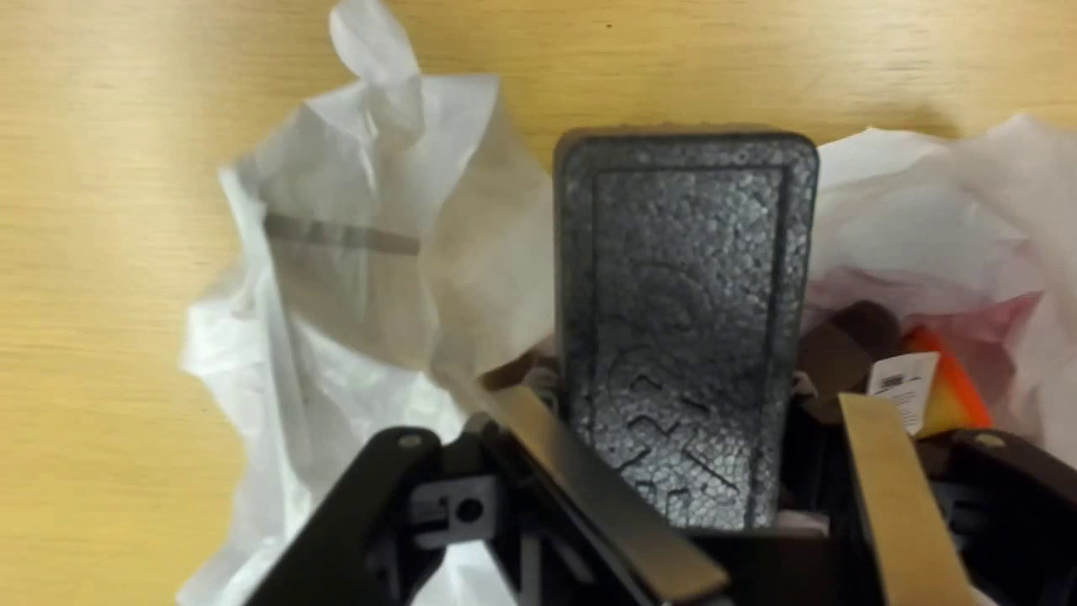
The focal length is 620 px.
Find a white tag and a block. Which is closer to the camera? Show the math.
White tag: at (906, 382), depth ≈ 27.0 cm
Block: at (687, 295), depth ≈ 12.9 cm
Comparison: 12.9 < 27.0
Closer: block
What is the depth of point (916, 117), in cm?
27.0
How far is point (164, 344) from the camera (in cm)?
34.0
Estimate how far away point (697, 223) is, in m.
0.124
